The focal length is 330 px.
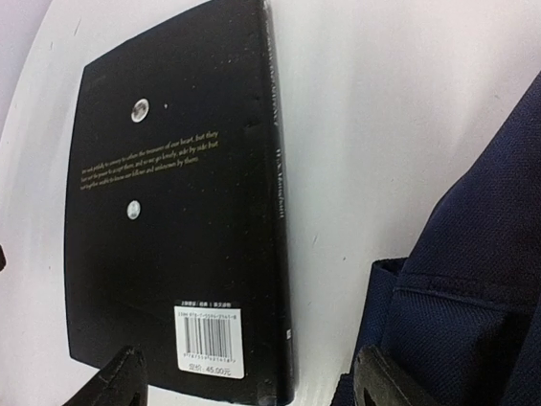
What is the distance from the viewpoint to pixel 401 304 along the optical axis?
0.318ft

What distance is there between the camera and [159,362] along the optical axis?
5.83 inches

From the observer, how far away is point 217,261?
0.143m

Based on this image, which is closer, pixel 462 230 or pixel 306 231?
pixel 462 230

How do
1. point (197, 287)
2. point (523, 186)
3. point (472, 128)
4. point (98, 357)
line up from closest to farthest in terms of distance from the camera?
point (523, 186)
point (472, 128)
point (197, 287)
point (98, 357)

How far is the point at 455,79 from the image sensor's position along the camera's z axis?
0.128 metres

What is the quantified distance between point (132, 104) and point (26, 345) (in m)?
0.264

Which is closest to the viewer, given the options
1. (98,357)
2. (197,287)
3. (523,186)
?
(523,186)

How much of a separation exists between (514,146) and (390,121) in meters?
0.061

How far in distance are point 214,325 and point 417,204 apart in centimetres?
10.2

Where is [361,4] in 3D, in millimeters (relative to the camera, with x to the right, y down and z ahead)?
(50, -107, 152)

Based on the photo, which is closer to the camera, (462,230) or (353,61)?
(462,230)

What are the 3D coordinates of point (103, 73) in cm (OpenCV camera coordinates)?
(-12.0, -9.4, 20.6)

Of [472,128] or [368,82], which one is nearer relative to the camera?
[472,128]

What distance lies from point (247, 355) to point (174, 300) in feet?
0.148

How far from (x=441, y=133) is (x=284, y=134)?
0.075 m

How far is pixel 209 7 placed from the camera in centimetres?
17.2

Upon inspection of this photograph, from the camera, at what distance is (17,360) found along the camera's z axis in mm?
252

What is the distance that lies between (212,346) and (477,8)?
21.0cm

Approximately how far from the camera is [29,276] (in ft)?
0.826

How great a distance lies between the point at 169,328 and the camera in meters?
0.148

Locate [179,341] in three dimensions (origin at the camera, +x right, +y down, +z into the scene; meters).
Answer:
(-0.043, 0.067, 0.145)

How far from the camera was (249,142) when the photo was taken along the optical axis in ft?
0.482
